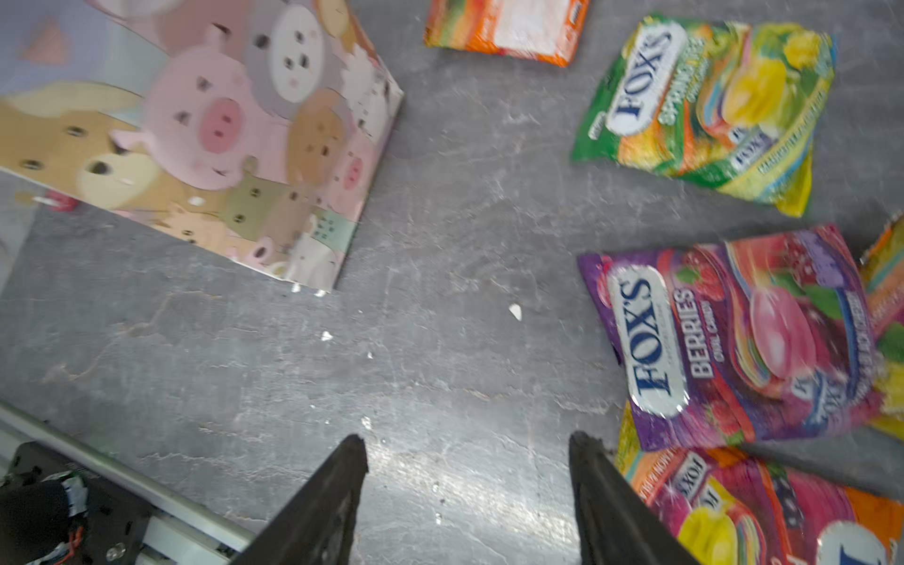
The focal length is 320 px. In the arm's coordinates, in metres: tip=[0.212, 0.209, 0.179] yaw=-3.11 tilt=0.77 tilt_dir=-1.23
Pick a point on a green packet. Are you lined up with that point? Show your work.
Green packet: at (707, 104)
Spot straight below the gripper: (520, 396)
Error right in the picture ≈ 0.146 m
Error up in the picture ≈ 0.191 m
Picture right, in the arm's axes = (cos(yaw), sin(yaw)) = (cos(-3.11), sin(-3.11)) = (-1.000, -0.032)
Picture up, in the arm's axes = (-sin(yaw), cos(yaw)) = (0.032, -1.000)
Move = error right · picture right + error up · picture up = 0.146 · (-1.000, -0.032) + 0.191 · (0.032, -1.000) = (-0.140, -0.196) m
Target = tip + move = (0.212, 0.209) + (-0.140, -0.196) = (0.072, 0.013) m
Distance to move = √((-0.140)² + (-0.196)²) = 0.241 m
Lined up (within 0.02 m)? 0.241 ≥ 0.02, so no
